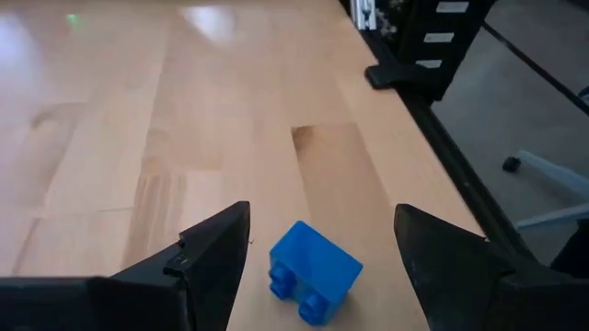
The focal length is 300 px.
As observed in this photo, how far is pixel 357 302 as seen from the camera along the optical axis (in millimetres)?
132

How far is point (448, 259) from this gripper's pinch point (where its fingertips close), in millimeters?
45

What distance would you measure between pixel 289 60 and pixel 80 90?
165 millimetres

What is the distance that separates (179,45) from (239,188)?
0.175 meters

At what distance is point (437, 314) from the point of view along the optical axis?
8.2 centimetres

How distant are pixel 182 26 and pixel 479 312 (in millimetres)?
326

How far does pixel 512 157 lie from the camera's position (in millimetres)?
1295

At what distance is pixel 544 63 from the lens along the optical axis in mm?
1900

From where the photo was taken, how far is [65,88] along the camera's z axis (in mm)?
223

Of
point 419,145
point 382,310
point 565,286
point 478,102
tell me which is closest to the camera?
point 565,286

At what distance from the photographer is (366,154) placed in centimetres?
19.2

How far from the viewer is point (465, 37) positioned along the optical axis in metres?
0.469

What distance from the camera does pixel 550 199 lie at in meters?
1.194

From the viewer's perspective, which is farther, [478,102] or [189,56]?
[478,102]

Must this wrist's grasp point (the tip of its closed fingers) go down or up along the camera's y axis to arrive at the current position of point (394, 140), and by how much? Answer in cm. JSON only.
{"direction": "up", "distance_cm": 3.8}

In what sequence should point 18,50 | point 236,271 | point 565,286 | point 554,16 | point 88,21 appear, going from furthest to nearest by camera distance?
point 554,16 > point 88,21 > point 18,50 > point 236,271 > point 565,286

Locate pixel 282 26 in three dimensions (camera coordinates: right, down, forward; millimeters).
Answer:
(-15, -145, 302)

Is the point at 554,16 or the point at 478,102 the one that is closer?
the point at 478,102

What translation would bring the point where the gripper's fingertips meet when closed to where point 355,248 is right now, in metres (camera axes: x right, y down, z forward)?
(0.019, 0.021, 0.039)

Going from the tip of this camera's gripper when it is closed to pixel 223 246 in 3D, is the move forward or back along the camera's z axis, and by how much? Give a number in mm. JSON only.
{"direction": "back", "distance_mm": 32}

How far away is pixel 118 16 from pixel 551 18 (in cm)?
320.5

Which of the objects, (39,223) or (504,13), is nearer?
(39,223)

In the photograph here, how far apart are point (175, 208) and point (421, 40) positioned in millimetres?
452

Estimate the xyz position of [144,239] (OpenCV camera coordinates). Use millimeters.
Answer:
(-75, 35, 147)

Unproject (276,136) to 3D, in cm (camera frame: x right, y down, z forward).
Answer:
(-1.3, -2.1, 19.8)

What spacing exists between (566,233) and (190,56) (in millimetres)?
1408

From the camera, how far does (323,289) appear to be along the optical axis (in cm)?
10.5
